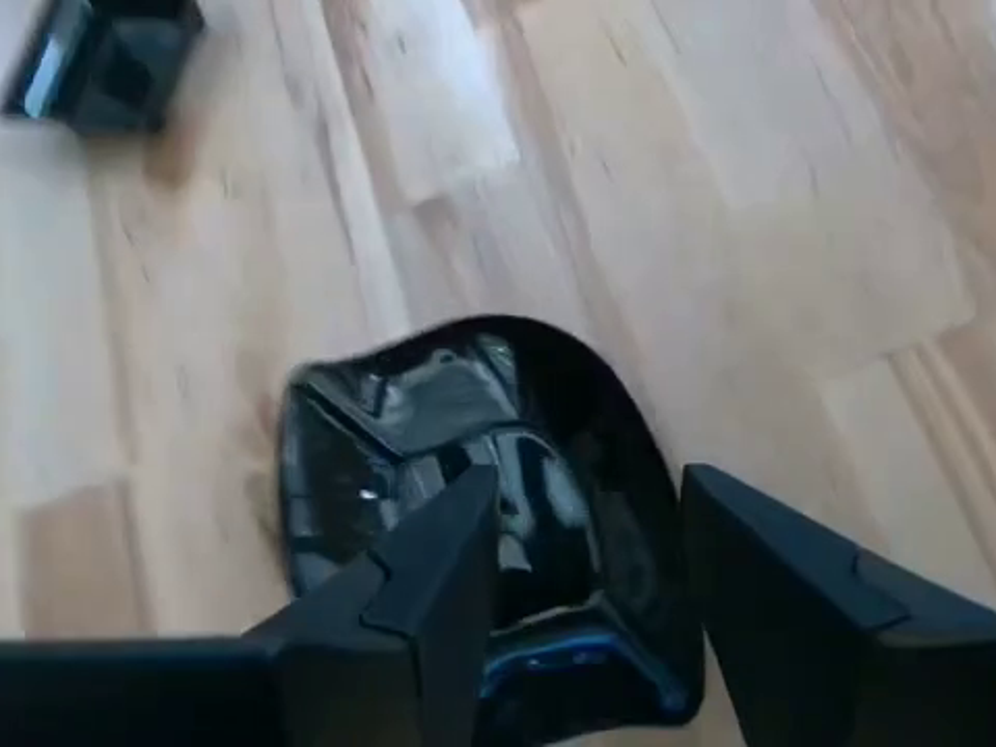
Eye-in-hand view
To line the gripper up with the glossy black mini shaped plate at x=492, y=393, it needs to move 20 mm to the left.
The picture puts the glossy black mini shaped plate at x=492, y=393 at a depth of 144 mm.
